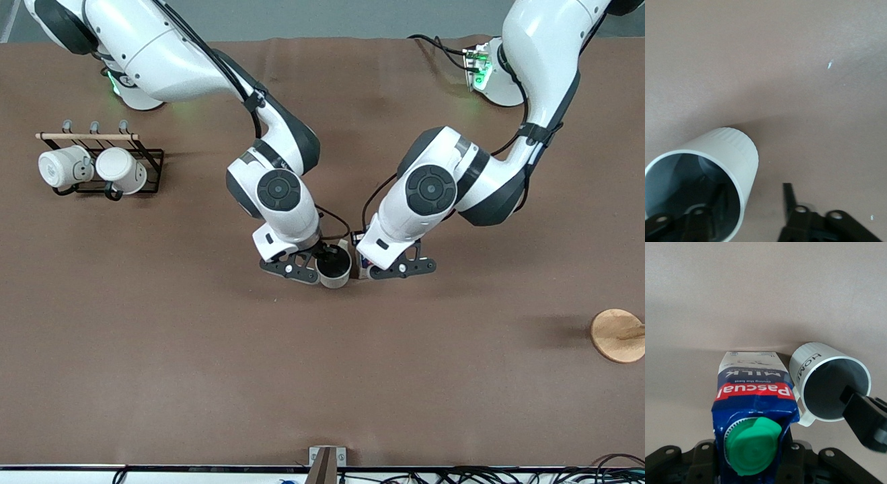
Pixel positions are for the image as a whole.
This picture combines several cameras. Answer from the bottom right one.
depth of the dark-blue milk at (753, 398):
4.7 inches
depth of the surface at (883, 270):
10.6 inches
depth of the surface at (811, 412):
8.3 inches
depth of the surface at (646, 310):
10.4 inches
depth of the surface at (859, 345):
11.8 inches
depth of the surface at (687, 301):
10.4 inches
